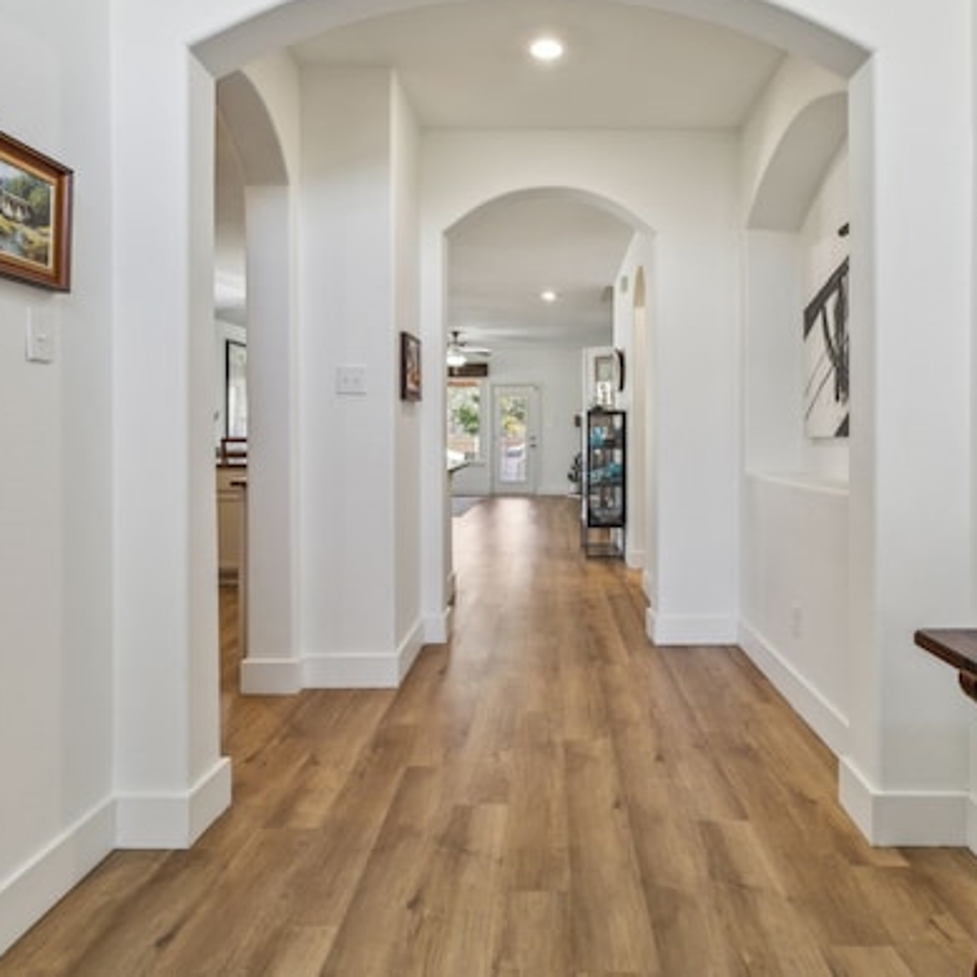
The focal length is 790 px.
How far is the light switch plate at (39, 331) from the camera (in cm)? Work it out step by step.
Endpoints: (39, 306), (39, 363)
Physical size: about 12.4 cm
Size in pixels = 363 - 306 = 57 px
Depth = focal length * physical size / size in pixels = 790 * 12.4 / 57 = 171.9 cm
